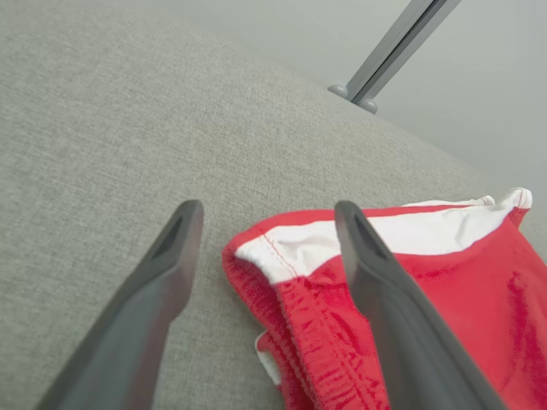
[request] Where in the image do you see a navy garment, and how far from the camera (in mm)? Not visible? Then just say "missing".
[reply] missing
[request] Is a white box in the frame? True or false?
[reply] false
